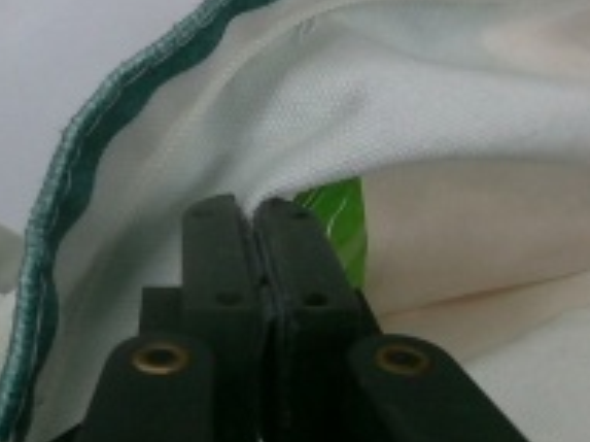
Which is farther from the spot the photo was taken from, the surface at x=332, y=381 or the surface at x=489, y=44?
That would be the surface at x=489, y=44.
What's the straight distance from the surface at x=489, y=44 over to the surface at x=332, y=381? Answer in m.
Best guess: 0.102m.
For the surface at x=418, y=109 and the surface at x=180, y=400, which is farther from the camera?
The surface at x=418, y=109 sits farther back.
